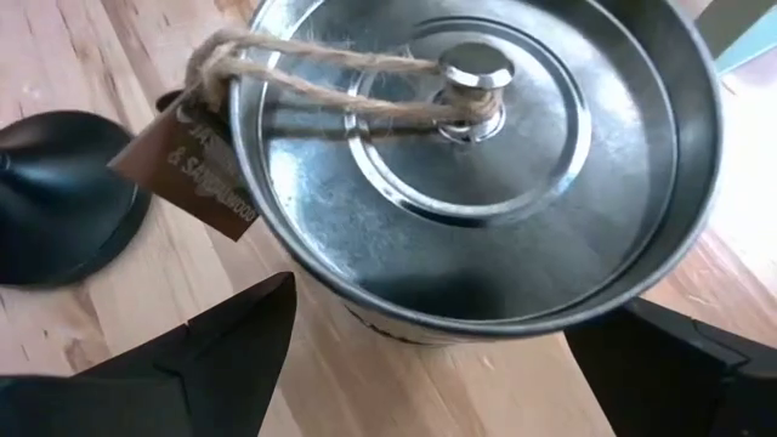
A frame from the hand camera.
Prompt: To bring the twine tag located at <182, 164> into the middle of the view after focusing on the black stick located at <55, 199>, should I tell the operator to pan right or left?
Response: Right.

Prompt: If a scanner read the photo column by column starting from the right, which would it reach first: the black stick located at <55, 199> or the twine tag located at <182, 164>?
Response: The twine tag.

